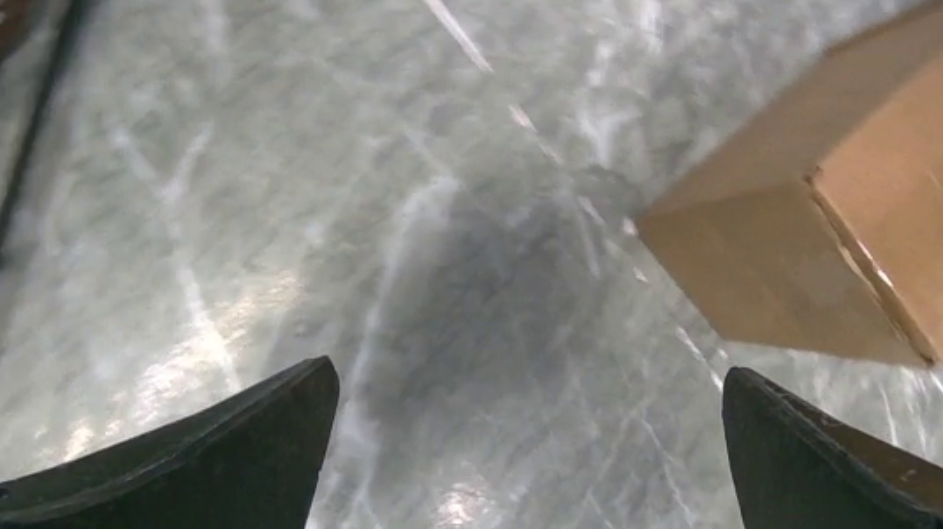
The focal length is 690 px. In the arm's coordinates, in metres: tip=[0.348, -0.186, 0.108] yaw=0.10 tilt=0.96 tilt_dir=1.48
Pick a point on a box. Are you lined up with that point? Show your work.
Box: pixel (891, 204)
Spot straight below the gripper: (466, 362)
Gap right in the picture ≈ 0.085 m
Gap up in the picture ≈ 0.042 m
Picture right, in the arm's axes = (cos(yaw), sin(yaw)) = (cos(0.10), sin(0.10)) = (0.995, 0.100)
Picture up, in the arm's axes = (-sin(yaw), cos(yaw)) = (-0.100, 0.995)
Move = gap right × picture right + gap up × picture up = 0.085 × (0.995, 0.100) + 0.042 × (-0.100, 0.995) = (0.080, 0.050) m
New position = tip + move = (0.348, -0.186) + (0.080, 0.050) = (0.428, -0.136) m
Distance to move = √(0.080² + 0.050²) = 0.094 m
Lined up (within 0.02 m)? 0.094 ≥ 0.02, so no
